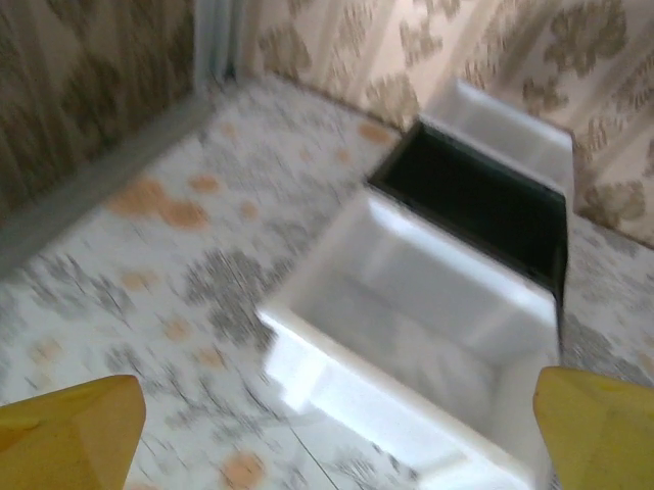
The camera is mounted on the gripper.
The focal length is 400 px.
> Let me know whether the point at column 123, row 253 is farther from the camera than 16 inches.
no
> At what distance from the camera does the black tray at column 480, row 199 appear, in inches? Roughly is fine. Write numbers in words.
twelve inches
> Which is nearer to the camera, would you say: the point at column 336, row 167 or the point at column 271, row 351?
the point at column 271, row 351
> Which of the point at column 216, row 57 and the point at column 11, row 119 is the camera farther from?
the point at column 216, row 57
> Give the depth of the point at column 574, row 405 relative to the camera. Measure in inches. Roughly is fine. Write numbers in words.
three inches
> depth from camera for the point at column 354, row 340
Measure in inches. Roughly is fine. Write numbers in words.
eleven inches
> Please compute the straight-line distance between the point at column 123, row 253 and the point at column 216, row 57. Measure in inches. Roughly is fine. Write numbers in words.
twelve inches
